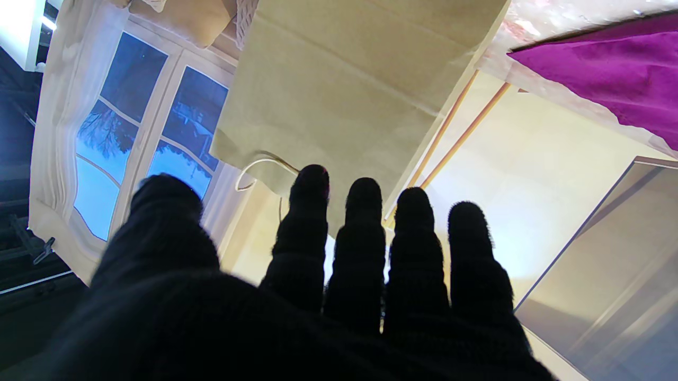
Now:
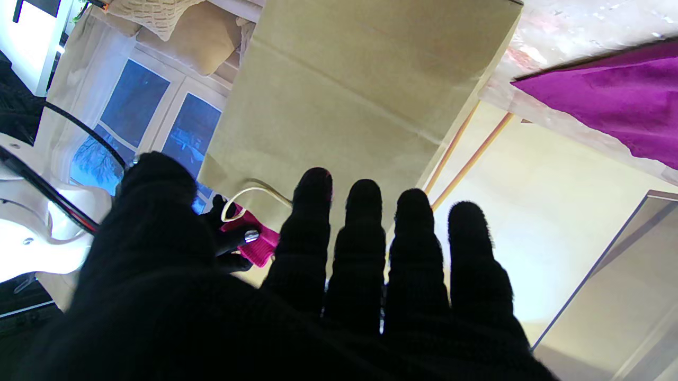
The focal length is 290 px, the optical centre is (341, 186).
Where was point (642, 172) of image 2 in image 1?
[630, 138]
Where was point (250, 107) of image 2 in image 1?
[258, 83]
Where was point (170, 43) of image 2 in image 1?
[165, 14]
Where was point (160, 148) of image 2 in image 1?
[162, 123]
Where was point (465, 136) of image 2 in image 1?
[464, 105]
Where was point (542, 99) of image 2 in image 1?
[536, 69]
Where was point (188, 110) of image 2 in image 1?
[188, 84]
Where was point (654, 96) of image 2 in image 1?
[636, 69]
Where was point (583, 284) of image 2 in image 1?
[570, 245]
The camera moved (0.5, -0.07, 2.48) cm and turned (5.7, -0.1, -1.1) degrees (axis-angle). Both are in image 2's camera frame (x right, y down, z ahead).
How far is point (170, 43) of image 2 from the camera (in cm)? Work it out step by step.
Match in image 1: (165, 14)
Lens distortion: small
With the camera's turn undone = (165, 14) rotated by (-5.7, 0.1, 1.1) degrees = (178, 48)
Disparity in x = 178 − 170 = 8 px, too small to triangulate
Depth ≈ 84.6 cm
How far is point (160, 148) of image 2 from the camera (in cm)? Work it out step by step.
Match in image 1: (162, 123)
Lens distortion: small
With the camera's turn undone = (162, 123) rotated by (-5.7, 0.1, 1.1) degrees = (167, 149)
Disparity in x = 167 − 160 = 7 px, too small to triangulate
Depth ≈ 86.3 cm
